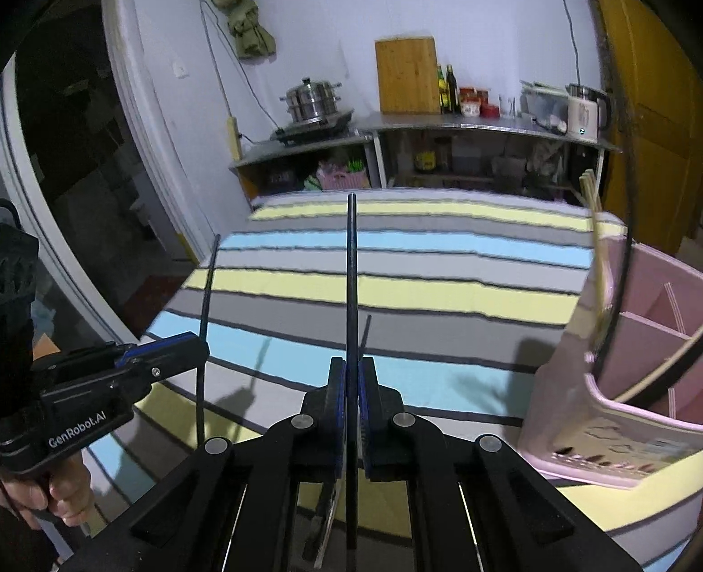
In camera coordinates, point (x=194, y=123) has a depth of 0.95 m.
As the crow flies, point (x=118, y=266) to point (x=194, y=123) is 2.38 m.
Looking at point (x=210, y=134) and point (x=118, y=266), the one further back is point (x=118, y=266).
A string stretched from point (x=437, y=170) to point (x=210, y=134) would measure 1.15 m.
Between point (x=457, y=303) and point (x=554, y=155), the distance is 1.38 m.
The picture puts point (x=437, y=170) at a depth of 1.33 m.
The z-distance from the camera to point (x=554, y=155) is 1.02 m.
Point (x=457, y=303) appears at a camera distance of 0.27 m.
